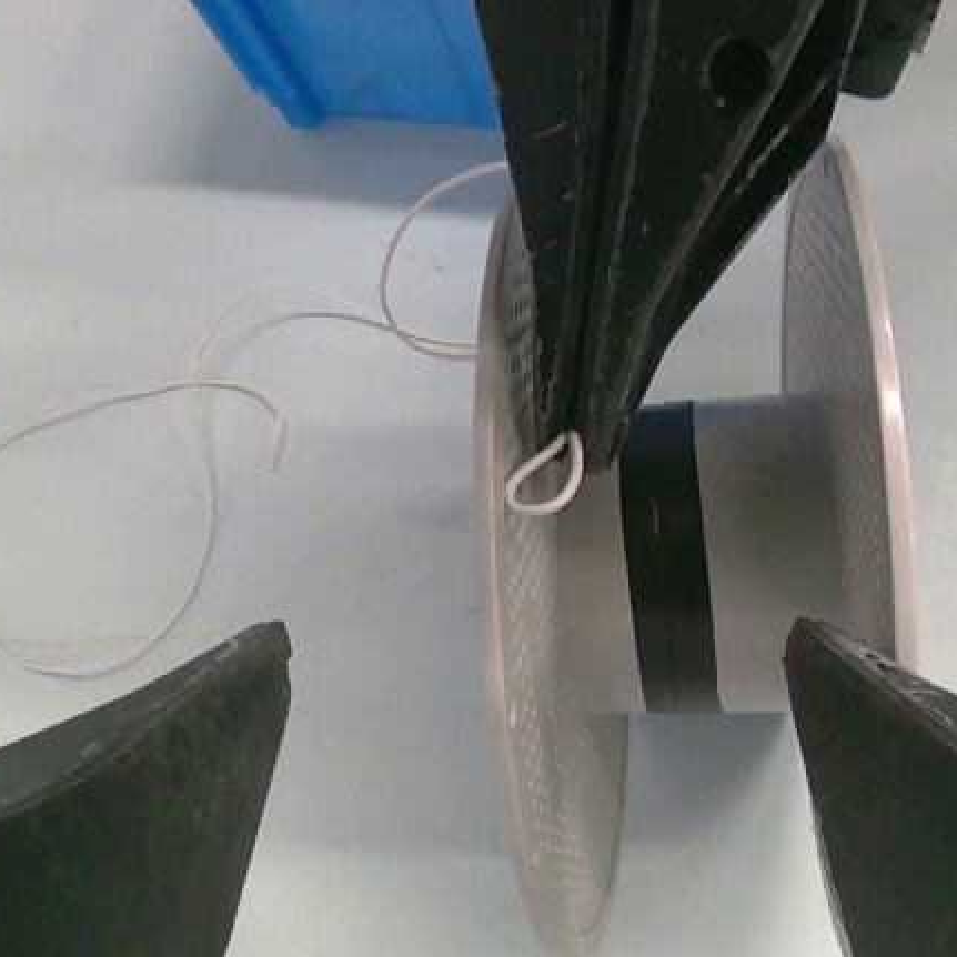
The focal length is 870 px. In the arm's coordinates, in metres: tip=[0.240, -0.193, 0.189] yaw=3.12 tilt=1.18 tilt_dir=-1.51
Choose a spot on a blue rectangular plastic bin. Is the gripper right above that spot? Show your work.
Blue rectangular plastic bin: at (403, 61)
Spot straight below the gripper: (564, 663)
Gap right in the image ≈ -0.087 m
Gap up in the image ≈ 0.276 m
Image right, in the arm's axes = (cos(yaw), sin(yaw)) = (cos(3.12), sin(3.12)) = (-1.000, 0.022)
Image up, in the arm's axes = (-sin(yaw), cos(yaw)) = (-0.022, -1.000)
Move = gap right × image right + gap up × image up = -0.087 × (-1.000, 0.022) + 0.276 × (-0.022, -1.000) = (0.081, -0.278) m
Target = tip + move = (0.240, -0.193) + (0.081, -0.278) = (0.321, -0.471) m
Length of the move = √(0.081² + (-0.278)²) = 0.290 m
Lined up (within 0.02 m)? 0.290 ≥ 0.02, so no
